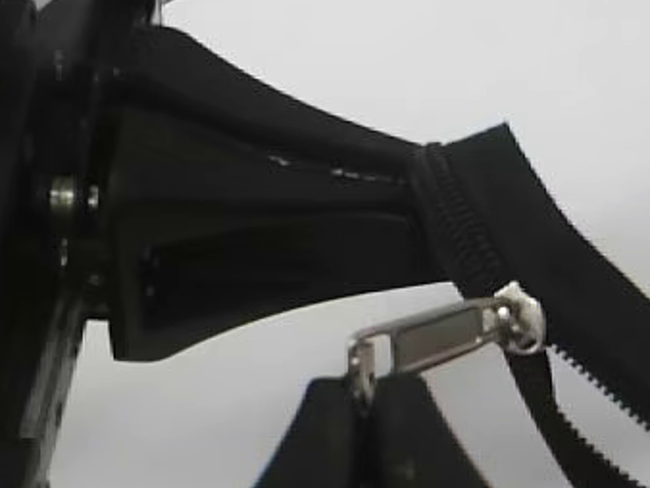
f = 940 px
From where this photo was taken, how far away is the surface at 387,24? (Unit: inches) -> 20.9 inches.
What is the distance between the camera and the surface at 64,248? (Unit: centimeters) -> 17.1 centimeters.
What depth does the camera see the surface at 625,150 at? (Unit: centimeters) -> 41.5 centimeters.
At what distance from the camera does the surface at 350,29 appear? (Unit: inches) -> 21.3 inches.
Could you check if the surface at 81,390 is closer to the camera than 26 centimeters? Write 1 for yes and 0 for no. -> 0
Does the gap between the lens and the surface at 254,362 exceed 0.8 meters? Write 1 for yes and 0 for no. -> 0
